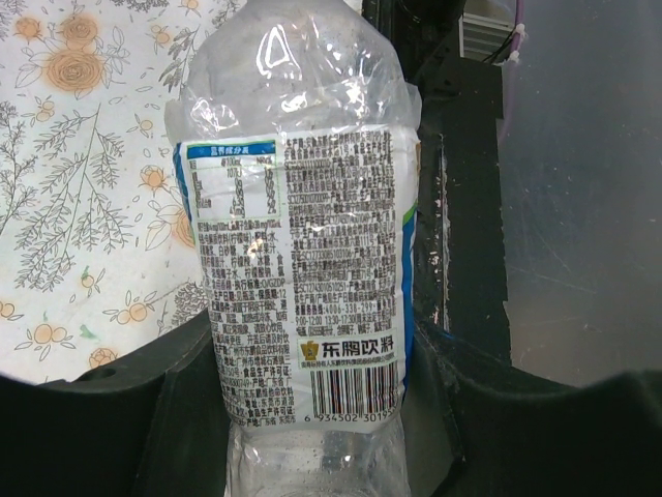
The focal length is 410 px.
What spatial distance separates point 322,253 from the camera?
0.089 metres

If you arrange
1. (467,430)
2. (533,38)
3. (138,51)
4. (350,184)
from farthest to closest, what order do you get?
(533,38) → (138,51) → (350,184) → (467,430)

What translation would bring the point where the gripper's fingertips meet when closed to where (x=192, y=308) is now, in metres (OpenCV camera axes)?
(-0.092, 0.022, 0.141)

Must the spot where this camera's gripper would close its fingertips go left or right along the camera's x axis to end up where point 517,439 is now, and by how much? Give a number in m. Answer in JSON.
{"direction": "right", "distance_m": 0.026}

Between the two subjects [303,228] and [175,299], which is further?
[175,299]

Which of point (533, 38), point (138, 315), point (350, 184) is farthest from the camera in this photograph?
point (533, 38)

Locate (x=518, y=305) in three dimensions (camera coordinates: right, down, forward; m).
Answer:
(0.162, 0.044, 0.334)

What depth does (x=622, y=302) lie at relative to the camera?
1.159ft

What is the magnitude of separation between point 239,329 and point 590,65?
511mm

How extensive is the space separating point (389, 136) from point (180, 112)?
48mm

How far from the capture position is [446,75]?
38.7 cm

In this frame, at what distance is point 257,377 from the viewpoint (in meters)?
0.093

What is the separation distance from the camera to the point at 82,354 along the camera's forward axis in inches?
10.59

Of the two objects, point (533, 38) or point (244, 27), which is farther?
point (533, 38)

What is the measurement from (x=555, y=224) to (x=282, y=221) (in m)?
0.355

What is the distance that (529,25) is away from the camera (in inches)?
17.20

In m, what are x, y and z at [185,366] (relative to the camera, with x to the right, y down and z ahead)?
(-0.028, 0.023, 0.083)

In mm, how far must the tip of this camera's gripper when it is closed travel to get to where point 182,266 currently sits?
180

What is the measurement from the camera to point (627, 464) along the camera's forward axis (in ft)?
0.119

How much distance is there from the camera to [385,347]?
0.093m

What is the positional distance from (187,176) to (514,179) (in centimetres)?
35.2

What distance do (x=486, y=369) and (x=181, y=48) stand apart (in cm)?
37.4

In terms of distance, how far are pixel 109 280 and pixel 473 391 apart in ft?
0.927

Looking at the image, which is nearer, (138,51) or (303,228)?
(303,228)

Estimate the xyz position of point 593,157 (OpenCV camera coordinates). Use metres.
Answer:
(0.268, -0.093, 0.397)

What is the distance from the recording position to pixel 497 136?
15.12 inches

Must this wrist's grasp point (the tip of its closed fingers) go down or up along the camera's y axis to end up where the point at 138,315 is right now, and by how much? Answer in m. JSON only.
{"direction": "down", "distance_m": 0.026}
